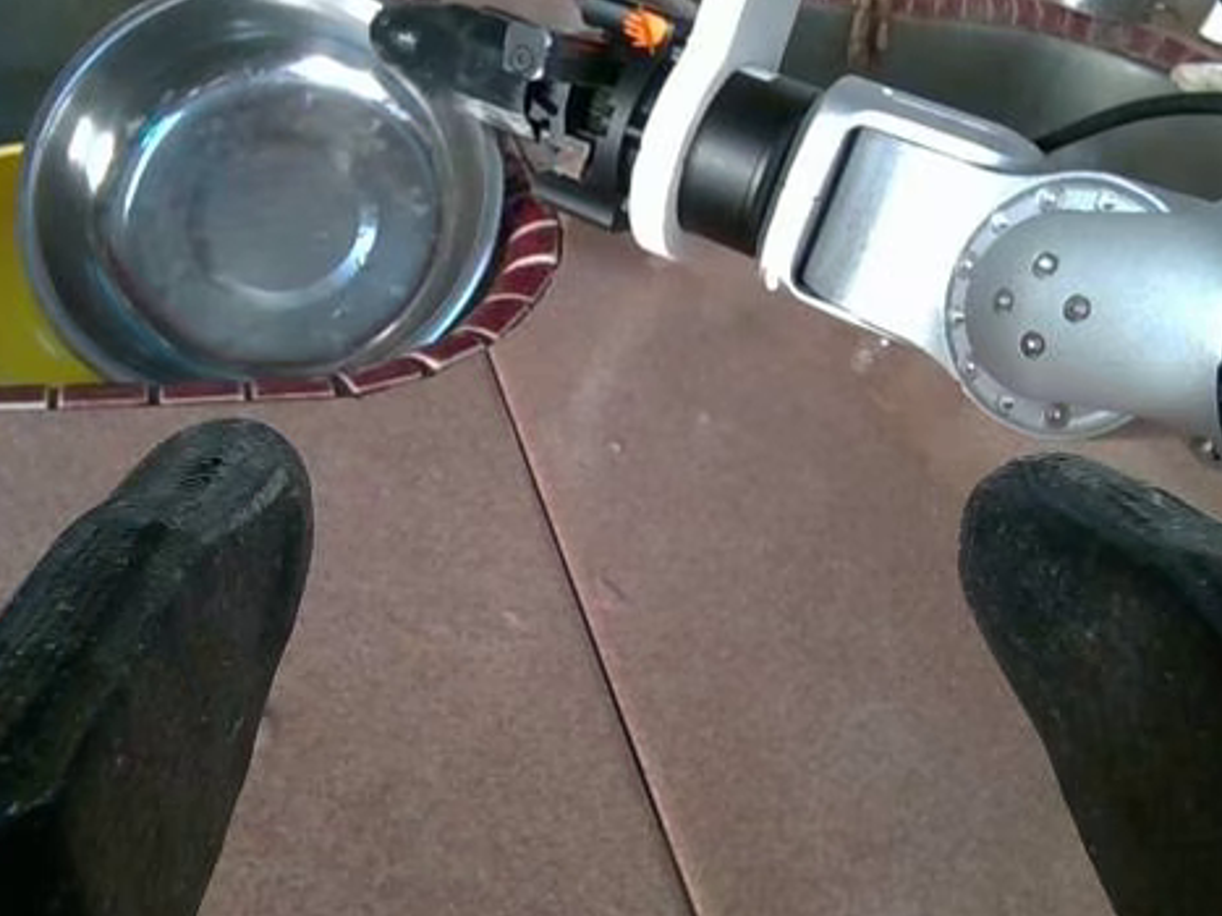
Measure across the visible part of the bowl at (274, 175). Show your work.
Actual size ≈ 14.4 cm
Opposite edges: (18, 231), (481, 131)
Apparent size = √((481 − 18)² + (231 − 131)²) = 474 px
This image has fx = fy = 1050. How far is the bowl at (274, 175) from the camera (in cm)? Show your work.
Depth = focal length × actual size ÷ apparent size = 1050 × 14.4 ÷ 474 = 31.9 cm
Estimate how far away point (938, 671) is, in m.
0.218
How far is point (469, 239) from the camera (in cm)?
30.9
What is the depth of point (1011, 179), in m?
0.230
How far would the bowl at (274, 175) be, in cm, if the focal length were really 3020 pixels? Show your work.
Depth = focal length × actual size ÷ apparent size = 3020 × 14.4 ÷ 474 = 91.7 cm
